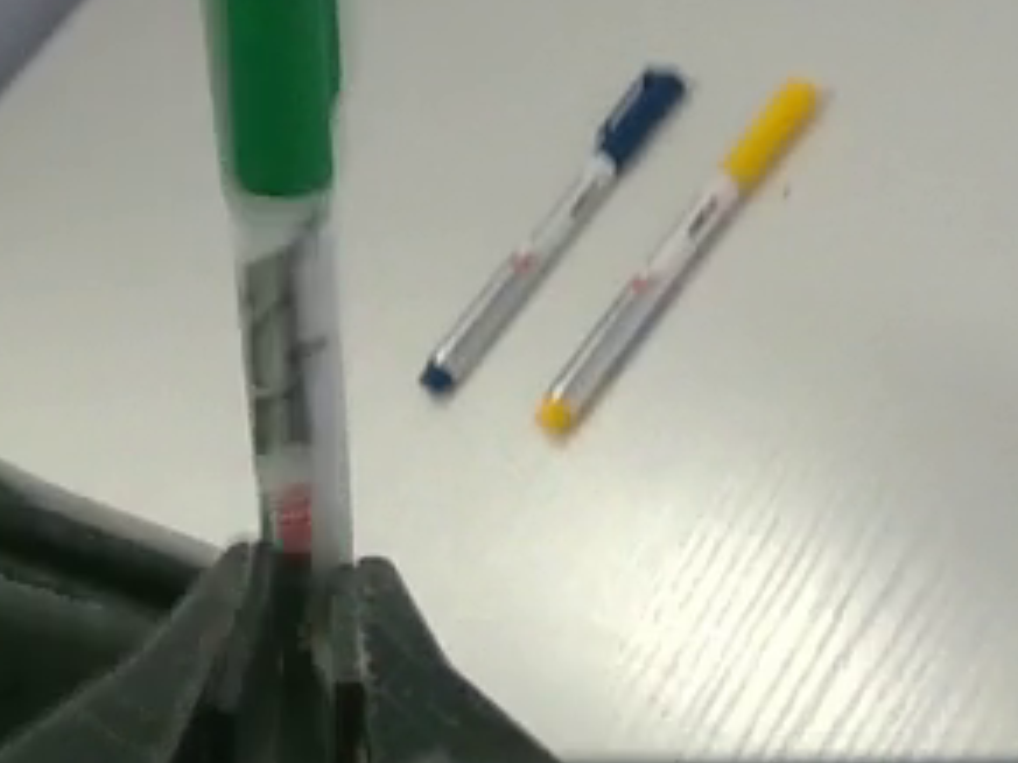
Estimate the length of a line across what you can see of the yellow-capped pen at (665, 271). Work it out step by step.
Actual size ≈ 14.2 cm
Endpoints: (543, 430), (808, 86)
Size in pixels = sqrt((808 - 543)^2 + (430 - 86)^2) = 434 px
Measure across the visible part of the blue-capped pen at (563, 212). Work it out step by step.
Actual size ≈ 14.1 cm
Endpoints: (427, 389), (673, 71)
Size in pixels = sqrt((673 - 427)^2 + (389 - 71)^2) = 402 px
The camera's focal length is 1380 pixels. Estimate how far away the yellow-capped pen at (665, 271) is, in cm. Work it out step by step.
Depth = focal length * actual size / size in pixels = 1380 * 14.2 / 434 = 45.2 cm
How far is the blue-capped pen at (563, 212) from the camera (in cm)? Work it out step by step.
Depth = focal length * actual size / size in pixels = 1380 * 14.1 / 402 = 48.4 cm
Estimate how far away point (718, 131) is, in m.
0.457
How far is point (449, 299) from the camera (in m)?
0.472
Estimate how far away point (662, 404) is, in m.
0.406
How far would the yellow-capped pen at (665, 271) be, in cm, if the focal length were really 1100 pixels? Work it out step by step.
Depth = focal length * actual size / size in pixels = 1100 * 14.2 / 434 = 36.0 cm
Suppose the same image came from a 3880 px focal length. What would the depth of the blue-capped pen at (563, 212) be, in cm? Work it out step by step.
Depth = focal length * actual size / size in pixels = 3880 * 14.1 / 402 = 136.1 cm
